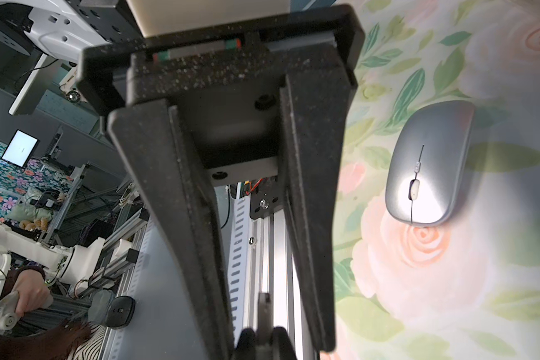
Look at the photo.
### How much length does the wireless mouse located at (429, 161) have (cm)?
10.9

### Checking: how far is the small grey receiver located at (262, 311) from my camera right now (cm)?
9.6

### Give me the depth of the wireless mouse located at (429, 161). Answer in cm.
23.7

